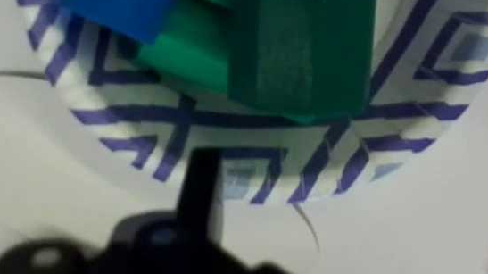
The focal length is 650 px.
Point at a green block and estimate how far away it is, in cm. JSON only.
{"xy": [302, 22], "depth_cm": 17.5}
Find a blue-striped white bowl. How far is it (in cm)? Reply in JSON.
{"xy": [291, 163], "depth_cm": 21.5}
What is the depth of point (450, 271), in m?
0.283
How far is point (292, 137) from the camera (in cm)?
22.1
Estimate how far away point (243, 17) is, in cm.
18.1
